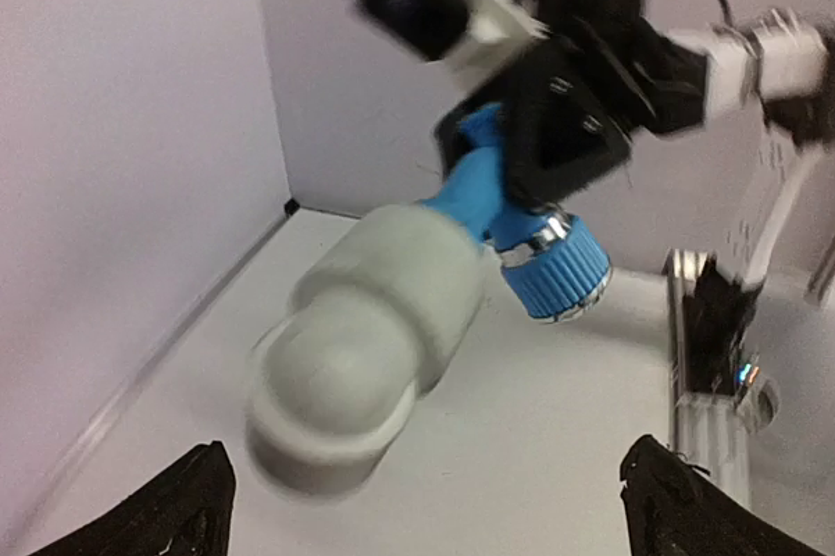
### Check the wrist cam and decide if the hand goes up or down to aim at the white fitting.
up

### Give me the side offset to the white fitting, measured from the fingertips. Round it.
left by 1 cm

